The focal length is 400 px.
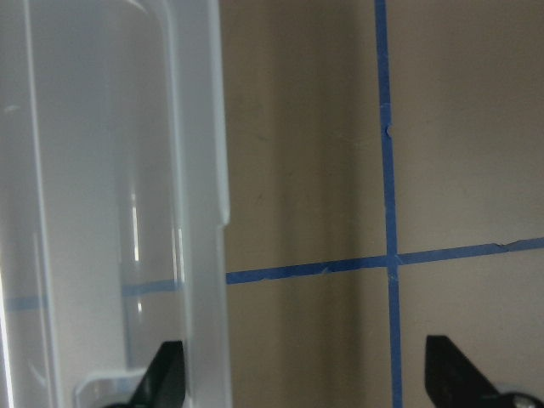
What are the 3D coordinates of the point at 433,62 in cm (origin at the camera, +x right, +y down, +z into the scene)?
(13.9, -12.3, 34.2)

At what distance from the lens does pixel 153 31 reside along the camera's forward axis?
1.000 ft

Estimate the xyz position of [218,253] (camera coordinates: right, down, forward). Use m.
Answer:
(-0.046, 0.041, 0.329)

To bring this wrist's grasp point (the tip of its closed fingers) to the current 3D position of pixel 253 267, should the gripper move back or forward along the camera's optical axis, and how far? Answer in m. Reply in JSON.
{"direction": "forward", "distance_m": 0.174}

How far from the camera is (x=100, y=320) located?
0.318 meters

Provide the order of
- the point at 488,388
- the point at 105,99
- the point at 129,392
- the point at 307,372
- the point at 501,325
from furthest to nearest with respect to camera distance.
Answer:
the point at 501,325 > the point at 307,372 > the point at 129,392 > the point at 105,99 > the point at 488,388

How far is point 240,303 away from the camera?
336 mm

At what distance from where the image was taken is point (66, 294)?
0.312 m

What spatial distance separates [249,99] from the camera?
1.055ft

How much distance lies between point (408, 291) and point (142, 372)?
0.241 metres

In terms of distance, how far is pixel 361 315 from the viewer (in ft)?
1.159

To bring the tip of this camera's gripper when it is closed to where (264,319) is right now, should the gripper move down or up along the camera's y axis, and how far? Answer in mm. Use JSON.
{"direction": "down", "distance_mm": 41}

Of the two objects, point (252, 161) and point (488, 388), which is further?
point (252, 161)

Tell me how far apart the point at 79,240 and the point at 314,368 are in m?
0.226

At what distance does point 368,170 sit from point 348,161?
0.020 m

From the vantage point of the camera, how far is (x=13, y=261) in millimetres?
304

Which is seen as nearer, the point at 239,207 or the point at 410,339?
the point at 239,207

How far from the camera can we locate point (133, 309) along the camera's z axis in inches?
12.67

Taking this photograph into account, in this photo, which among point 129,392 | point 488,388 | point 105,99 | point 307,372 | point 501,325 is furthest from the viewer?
point 501,325

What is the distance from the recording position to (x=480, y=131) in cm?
35.4

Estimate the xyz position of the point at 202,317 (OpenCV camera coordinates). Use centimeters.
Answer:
(-6.0, 9.5, 33.1)

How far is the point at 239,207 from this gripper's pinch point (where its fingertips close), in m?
0.181

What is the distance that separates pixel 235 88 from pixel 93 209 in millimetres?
148

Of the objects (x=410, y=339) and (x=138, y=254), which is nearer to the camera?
(x=138, y=254)

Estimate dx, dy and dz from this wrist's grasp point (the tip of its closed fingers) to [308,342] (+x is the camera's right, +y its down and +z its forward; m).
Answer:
(0.018, 0.065, 0.188)

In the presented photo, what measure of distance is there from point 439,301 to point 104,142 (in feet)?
1.050

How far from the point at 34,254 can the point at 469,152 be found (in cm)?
37.5
